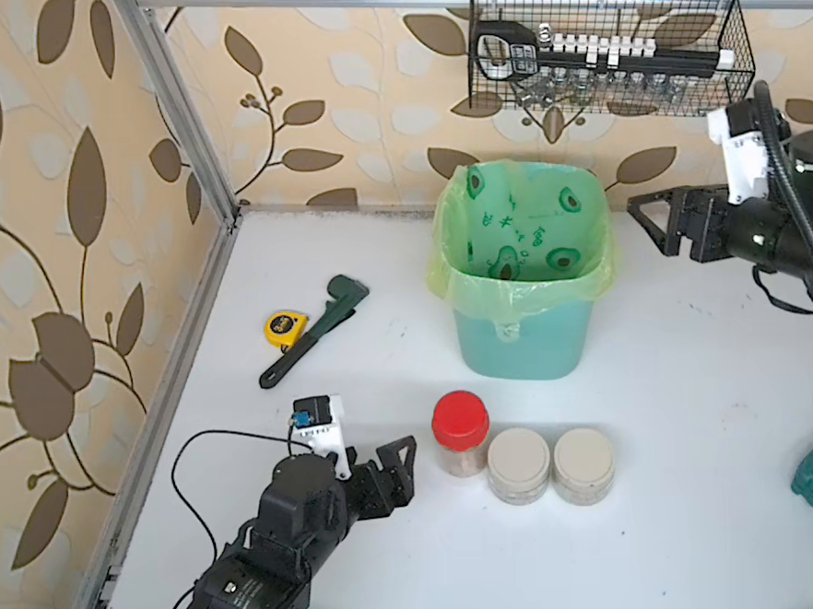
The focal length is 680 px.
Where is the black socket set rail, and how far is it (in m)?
(501, 49), 0.863 m
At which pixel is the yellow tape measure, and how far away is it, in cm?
(283, 328), 104.1 cm
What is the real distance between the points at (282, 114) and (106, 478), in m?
0.597
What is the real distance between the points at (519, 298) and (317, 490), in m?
0.312
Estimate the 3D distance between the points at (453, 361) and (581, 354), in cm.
19.3
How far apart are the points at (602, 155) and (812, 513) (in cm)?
63.7
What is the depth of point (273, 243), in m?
1.210
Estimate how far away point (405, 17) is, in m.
0.977
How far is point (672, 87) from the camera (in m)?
0.883
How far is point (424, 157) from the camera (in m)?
1.172
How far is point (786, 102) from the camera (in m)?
1.084
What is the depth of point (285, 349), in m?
1.029
